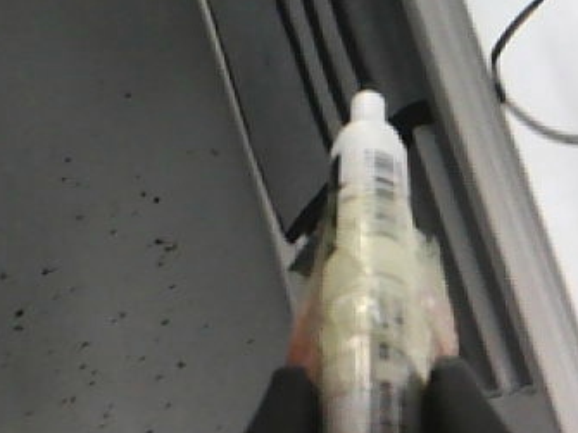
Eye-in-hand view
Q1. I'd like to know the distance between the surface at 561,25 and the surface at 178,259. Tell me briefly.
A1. 86.5 centimetres or so.

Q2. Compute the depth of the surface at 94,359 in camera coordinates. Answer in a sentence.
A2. It's roughly 104.8 centimetres from the lens.

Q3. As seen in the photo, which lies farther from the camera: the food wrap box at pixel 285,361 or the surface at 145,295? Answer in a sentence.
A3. This photo doesn't show any food wrap box.

